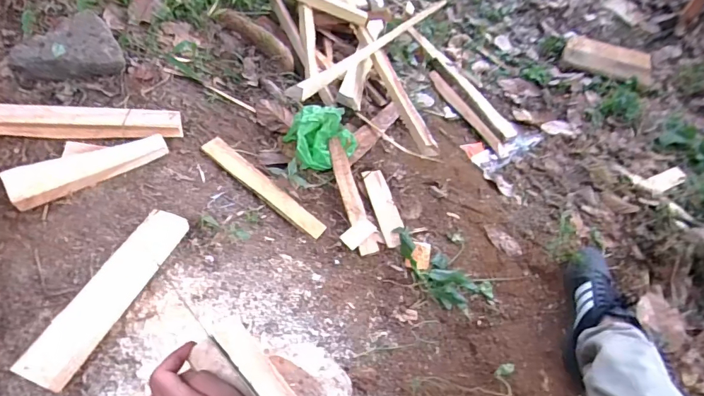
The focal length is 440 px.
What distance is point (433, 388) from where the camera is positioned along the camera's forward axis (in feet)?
2.365

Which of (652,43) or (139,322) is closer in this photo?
(139,322)

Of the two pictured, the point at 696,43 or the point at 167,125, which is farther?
the point at 696,43

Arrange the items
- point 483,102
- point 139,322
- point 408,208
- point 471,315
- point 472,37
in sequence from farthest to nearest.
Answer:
point 472,37
point 483,102
point 408,208
point 471,315
point 139,322

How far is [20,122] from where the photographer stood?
2.516 feet

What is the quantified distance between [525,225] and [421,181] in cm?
25.6

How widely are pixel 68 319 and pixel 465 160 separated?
949 millimetres

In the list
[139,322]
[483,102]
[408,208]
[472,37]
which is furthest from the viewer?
[472,37]

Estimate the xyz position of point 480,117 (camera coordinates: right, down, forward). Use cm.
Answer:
(39.5, -24.7, 135.6)

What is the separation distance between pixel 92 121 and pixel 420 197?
673 mm

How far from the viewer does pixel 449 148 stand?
117.2 cm

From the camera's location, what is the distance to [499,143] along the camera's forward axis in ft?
4.242

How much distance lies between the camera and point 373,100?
1202mm

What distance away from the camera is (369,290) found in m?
0.803

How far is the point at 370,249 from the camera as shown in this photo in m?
0.870

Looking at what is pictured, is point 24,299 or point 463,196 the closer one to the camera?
point 24,299

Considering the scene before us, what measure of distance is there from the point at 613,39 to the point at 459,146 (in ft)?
3.467

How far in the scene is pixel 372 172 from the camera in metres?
1.022

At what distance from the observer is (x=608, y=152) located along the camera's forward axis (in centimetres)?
136.4

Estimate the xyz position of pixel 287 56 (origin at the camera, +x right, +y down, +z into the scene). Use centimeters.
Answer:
(-16.2, -35.2, 109.9)

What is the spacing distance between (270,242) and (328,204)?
7.55 inches

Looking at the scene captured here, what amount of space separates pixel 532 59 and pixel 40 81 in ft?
4.991

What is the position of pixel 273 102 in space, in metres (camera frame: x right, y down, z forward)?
(-0.186, -0.226, 1.048)
